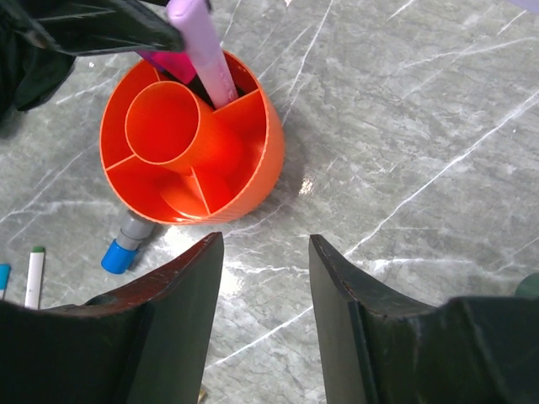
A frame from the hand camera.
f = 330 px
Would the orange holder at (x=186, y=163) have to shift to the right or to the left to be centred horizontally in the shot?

right

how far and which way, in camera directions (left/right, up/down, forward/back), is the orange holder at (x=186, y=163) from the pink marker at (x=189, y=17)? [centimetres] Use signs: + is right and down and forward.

-2.1, +7.0, +7.3

